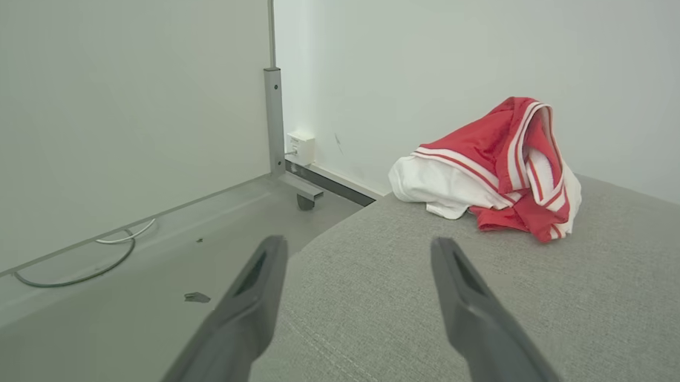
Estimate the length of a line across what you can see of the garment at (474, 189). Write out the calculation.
True span ~ 14.1 cm
Endpoints: (426, 208), (561, 158)
Span in pixels = sqrt((561 - 426)**2 + (208 - 158)**2) = 144 px
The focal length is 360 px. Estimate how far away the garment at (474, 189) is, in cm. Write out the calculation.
Depth = focal length * true span / span in pixels = 360 * 14.1 / 144 = 35.2 cm
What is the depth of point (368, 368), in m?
0.258
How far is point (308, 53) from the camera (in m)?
1.001
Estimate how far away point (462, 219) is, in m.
0.389
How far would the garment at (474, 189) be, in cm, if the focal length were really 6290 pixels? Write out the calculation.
Depth = focal length * true span / span in pixels = 6290 * 14.1 / 144 = 615.9 cm
